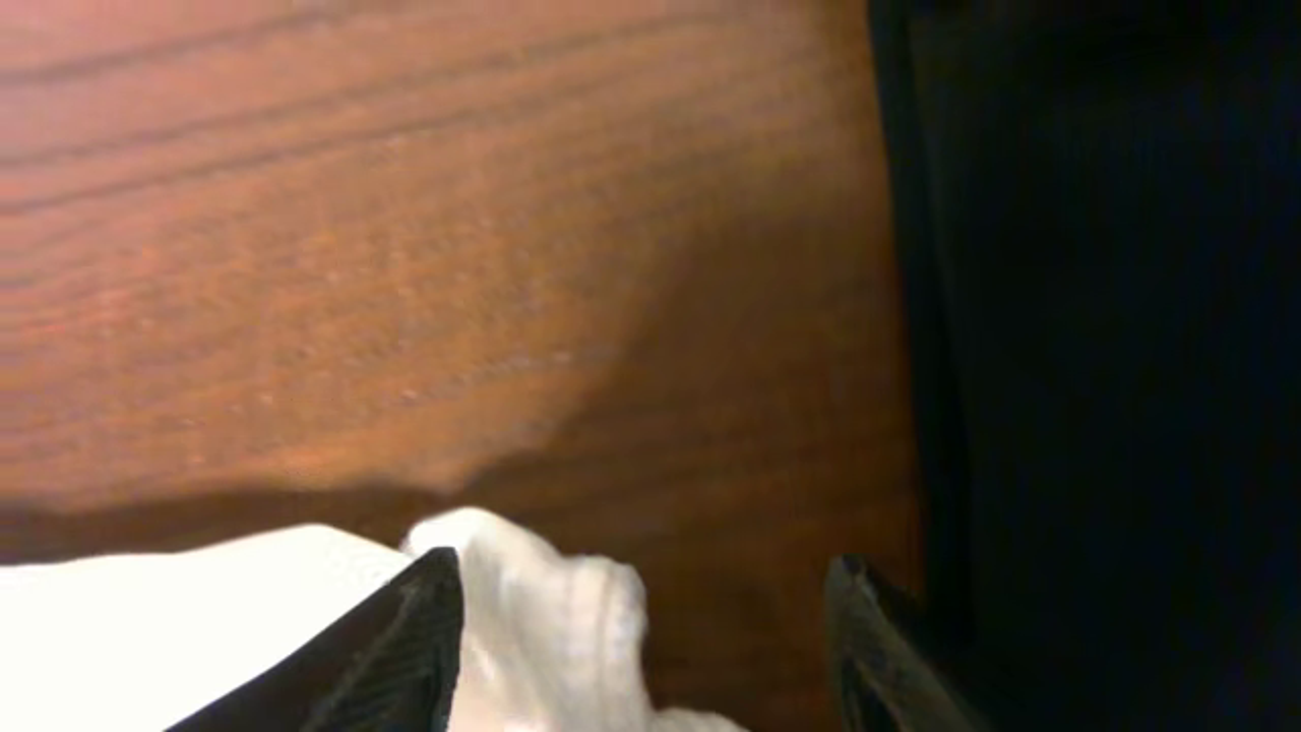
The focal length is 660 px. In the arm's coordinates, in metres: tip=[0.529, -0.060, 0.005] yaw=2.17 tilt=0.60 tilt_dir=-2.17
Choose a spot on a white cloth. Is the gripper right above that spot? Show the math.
White cloth: at (541, 598)
Spot straight below the gripper: (664, 585)
Error right in the image ≈ -0.016 m
Error up in the image ≈ -0.001 m
Image right, in the arm's axes = (cos(yaw), sin(yaw)) = (cos(2.17), sin(2.17)) = (-0.564, 0.826)
Image up, in the arm's axes = (-sin(yaw), cos(yaw)) = (-0.826, -0.564)
Move = error right * image right + error up * image up = -0.016 * (-0.564, 0.826) + (-0.001) * (-0.826, -0.564) = (0.010, -0.013) m
Target = tip + move = (0.529, -0.060) + (0.010, -0.013) = (0.539, -0.073) m
Distance to move = sqrt(0.010^2 + (-0.013)^2) = 0.016 m
Lined up (within 0.02 m)? 0.016 < 0.02, so yes
